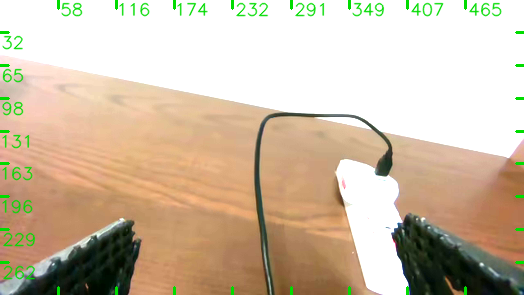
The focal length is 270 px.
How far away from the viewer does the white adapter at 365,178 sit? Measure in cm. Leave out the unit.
34.1
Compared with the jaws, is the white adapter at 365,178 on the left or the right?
right
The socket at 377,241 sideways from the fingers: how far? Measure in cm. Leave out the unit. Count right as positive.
13.0
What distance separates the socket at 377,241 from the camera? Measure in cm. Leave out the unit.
29.4
